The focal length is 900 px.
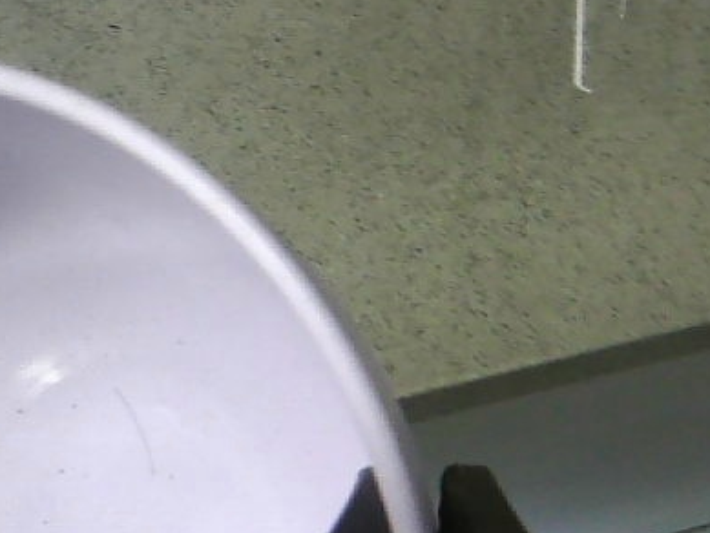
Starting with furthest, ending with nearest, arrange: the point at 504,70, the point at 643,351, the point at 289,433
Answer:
the point at 504,70 > the point at 643,351 > the point at 289,433

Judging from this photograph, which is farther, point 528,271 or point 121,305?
point 528,271

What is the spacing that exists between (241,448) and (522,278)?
29.4 cm

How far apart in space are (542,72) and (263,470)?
0.384m

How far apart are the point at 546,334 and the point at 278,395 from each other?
0.284 metres

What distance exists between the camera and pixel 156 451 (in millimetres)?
158

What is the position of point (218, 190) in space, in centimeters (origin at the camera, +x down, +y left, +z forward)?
(-1.0, 1.8, 12.0)

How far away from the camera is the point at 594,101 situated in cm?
47.3

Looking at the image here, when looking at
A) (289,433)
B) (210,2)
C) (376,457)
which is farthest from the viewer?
(210,2)

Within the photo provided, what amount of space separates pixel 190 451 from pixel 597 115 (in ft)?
1.197

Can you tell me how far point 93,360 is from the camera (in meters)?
0.161

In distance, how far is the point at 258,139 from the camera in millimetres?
496

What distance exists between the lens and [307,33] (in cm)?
53.0

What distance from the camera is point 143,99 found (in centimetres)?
52.2

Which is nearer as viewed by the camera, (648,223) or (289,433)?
(289,433)

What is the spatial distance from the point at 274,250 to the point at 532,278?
32.7 centimetres

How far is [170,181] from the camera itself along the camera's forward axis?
0.442 ft

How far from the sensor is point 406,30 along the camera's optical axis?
520 mm

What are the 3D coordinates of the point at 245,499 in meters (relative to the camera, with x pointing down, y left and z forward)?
(0.039, 0.018, 0.151)

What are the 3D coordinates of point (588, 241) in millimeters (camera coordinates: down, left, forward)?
(-12, -113, 431)

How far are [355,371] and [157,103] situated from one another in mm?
440

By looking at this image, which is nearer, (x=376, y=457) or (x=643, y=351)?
(x=376, y=457)

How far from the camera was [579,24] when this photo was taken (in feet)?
1.643
